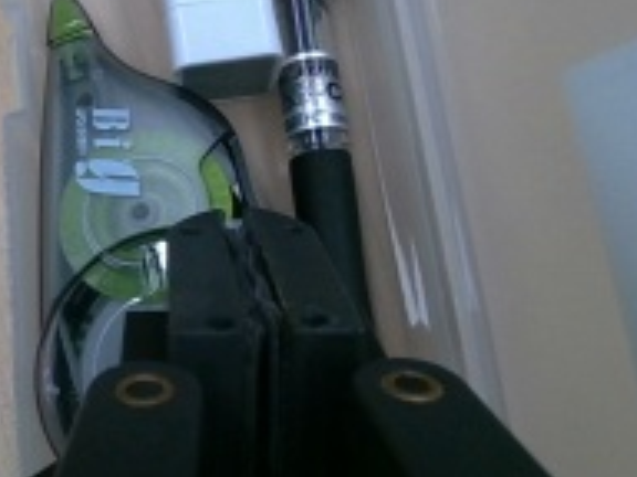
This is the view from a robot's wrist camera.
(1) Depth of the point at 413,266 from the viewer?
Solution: 14.5 centimeters
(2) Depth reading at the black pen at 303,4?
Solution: 14.3 centimeters
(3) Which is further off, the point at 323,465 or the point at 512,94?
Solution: the point at 512,94
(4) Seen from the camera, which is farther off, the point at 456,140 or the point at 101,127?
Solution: the point at 456,140
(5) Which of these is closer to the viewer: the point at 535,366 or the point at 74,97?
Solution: the point at 74,97
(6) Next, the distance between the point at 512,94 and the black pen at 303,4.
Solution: 4.7 centimeters
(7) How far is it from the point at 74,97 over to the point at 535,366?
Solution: 9.8 centimeters
